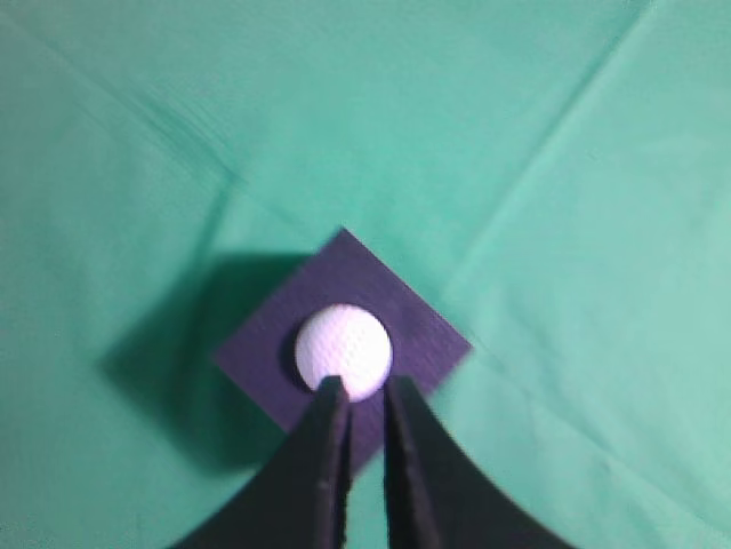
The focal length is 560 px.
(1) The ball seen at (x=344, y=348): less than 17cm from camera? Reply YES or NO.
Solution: NO
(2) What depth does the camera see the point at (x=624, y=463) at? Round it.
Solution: 32cm.
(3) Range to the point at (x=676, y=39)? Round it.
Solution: It's roughly 36cm from the lens.
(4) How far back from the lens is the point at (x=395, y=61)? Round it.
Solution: 35cm from the camera.
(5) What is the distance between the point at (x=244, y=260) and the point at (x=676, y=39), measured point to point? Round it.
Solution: Around 30cm.
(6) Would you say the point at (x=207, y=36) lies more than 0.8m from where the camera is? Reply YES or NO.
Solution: NO
